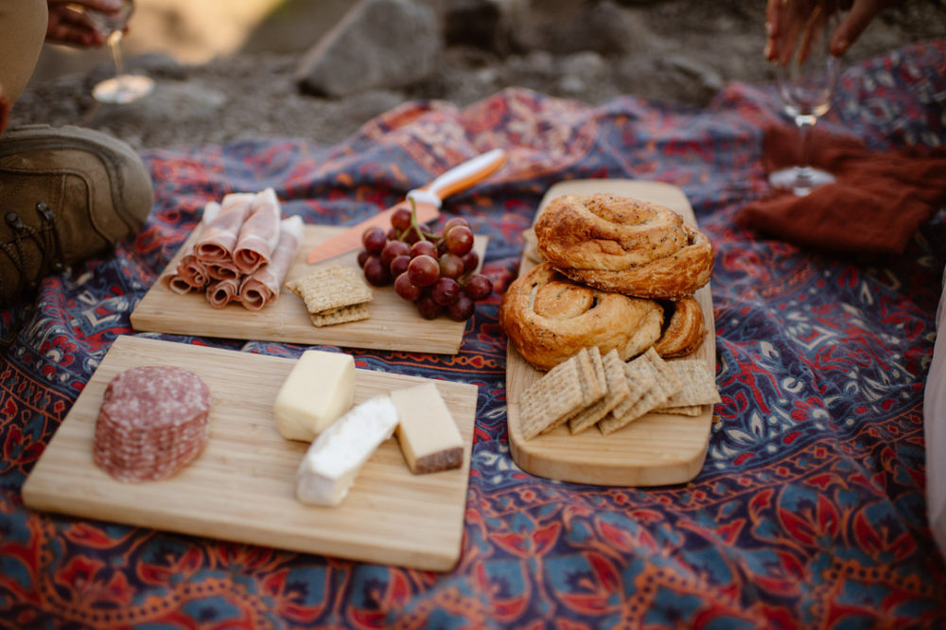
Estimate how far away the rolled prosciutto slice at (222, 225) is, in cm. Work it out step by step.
Endpoints: (236, 193), (208, 263)
Physical size ≈ 6.2 cm
Apparent size = √((236 - 208)² + (263 - 193)²) = 75 px
Focal length ≈ 830 px
Depth = focal length × physical size / apparent size = 830 × 6.2 / 75 = 68.6 cm
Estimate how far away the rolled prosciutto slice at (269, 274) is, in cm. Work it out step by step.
Endpoints: (303, 221), (246, 308)
Physical size ≈ 8.5 cm
Apparent size = √((303 - 246)² + (308 - 221)²) = 104 px
Depth = focal length × physical size / apparent size = 830 × 8.5 / 104 = 67.8 cm
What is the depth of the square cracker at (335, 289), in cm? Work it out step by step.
Endpoints: (287, 287), (361, 272)
Physical size ≈ 6.1 cm
Apparent size = √((361 - 287)² + (287 - 272)²) = 76 px
Depth = focal length × physical size / apparent size = 830 × 6.1 / 76 = 66.6 cm
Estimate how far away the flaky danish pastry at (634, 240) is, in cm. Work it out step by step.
Endpoints: (534, 227), (711, 264)
Physical size ≈ 13.5 cm
Apparent size = √((711 - 534)² + (264 - 227)²) = 181 px
Depth = focal length × physical size / apparent size = 830 × 13.5 / 181 = 61.9 cm
